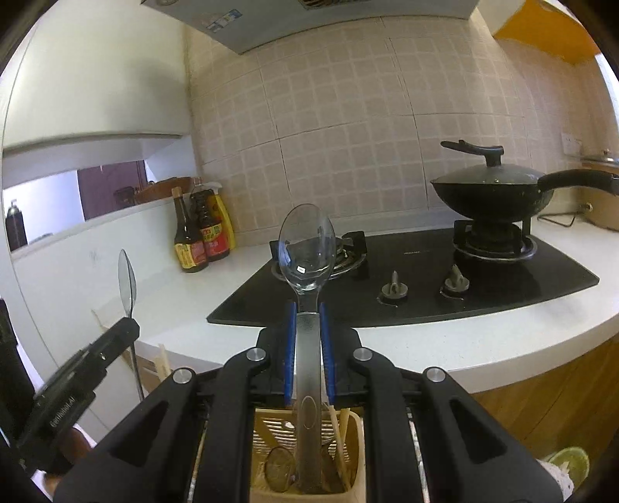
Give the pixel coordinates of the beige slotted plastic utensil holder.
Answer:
271,426
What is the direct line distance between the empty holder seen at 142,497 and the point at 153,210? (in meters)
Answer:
not in view
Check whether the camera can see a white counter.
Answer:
yep
